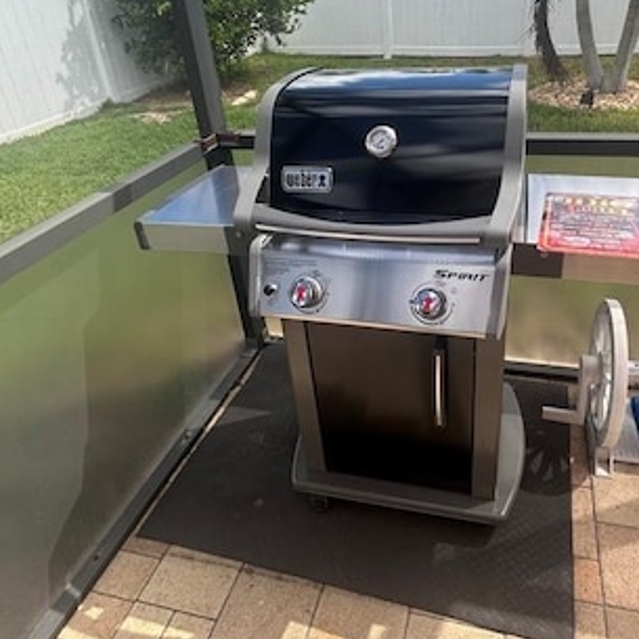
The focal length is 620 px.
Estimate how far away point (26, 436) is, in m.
1.731
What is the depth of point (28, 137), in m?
2.081
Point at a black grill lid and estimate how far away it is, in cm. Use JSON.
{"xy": [392, 153], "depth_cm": 147.6}
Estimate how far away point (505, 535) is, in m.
1.984
